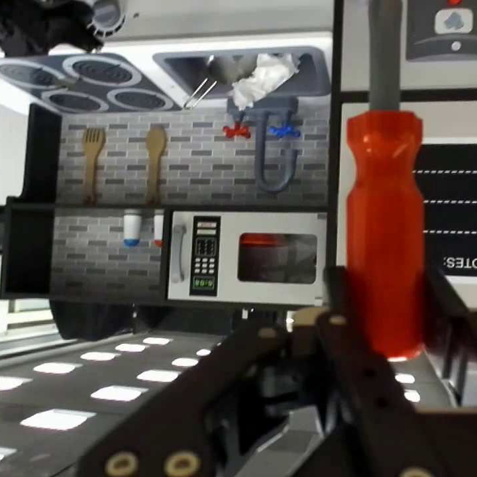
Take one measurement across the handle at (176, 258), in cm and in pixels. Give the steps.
Real span ≈ 10.2 cm
Opposite edges: (176, 283), (178, 225)
Apparent span = √((178 - 176)² + (283 - 225)²) = 58 px
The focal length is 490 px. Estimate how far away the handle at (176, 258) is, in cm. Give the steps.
Depth = focal length × real span / apparent span = 490 × 10.2 / 58 = 86.2 cm
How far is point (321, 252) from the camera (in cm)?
80.7
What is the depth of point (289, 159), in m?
0.91
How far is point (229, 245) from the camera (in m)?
0.84
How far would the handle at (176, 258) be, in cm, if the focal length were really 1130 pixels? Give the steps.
Depth = focal length × real span / apparent span = 1130 × 10.2 / 58 = 198.7 cm
